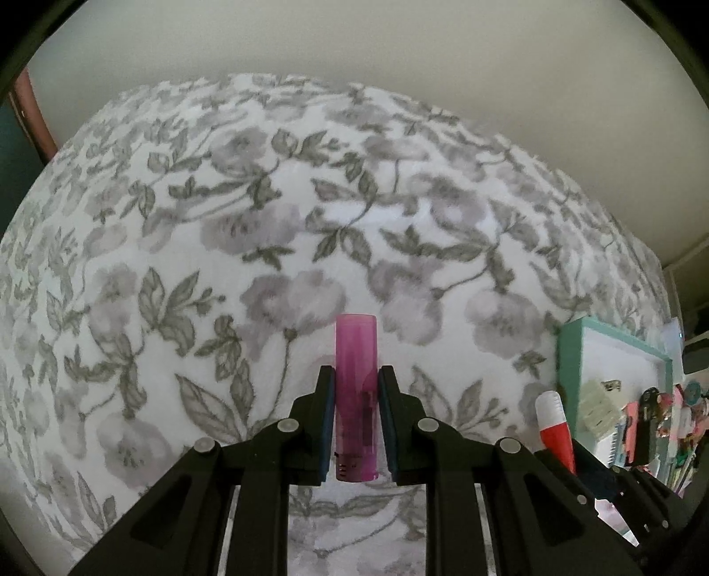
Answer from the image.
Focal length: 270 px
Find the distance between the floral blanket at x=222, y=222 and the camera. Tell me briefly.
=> Maybe 179mm.
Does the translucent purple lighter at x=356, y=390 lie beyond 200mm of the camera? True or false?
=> false
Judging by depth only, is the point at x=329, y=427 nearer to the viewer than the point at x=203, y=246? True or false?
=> true
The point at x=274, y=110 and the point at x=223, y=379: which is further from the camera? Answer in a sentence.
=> I'd go with the point at x=274, y=110.
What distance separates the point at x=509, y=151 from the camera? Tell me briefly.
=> Looks like 277mm.
